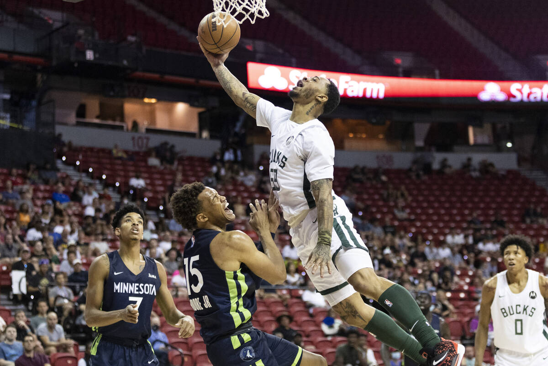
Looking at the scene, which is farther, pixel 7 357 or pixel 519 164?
pixel 519 164

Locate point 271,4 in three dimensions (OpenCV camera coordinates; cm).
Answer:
(-11, -677, 2527)

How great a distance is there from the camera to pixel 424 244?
1788 centimetres

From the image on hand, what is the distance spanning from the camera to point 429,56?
84.6ft

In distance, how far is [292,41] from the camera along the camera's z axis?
24719 millimetres

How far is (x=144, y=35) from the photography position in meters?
21.1

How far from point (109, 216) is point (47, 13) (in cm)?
929

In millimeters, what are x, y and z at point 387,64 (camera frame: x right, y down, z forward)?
(4060, -4224, 23750)

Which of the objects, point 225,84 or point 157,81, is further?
point 157,81

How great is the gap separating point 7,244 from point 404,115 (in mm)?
17619

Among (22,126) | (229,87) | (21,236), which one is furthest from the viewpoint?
(22,126)

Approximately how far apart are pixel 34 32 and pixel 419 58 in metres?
13.7

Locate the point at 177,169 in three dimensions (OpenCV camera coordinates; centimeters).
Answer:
(-282, -41, 1938)

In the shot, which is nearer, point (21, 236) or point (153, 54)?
point (21, 236)

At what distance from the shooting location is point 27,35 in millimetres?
18297

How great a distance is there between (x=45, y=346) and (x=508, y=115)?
22.0 metres

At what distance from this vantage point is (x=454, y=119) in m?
25.7

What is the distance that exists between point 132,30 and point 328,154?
18.4 meters

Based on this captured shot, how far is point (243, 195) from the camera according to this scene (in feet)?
60.6

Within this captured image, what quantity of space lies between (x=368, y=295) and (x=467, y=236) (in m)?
15.4

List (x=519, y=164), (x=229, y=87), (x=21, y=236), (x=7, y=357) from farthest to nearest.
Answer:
(x=519, y=164), (x=21, y=236), (x=7, y=357), (x=229, y=87)

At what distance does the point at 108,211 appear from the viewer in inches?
552

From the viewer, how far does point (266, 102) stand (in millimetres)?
4957
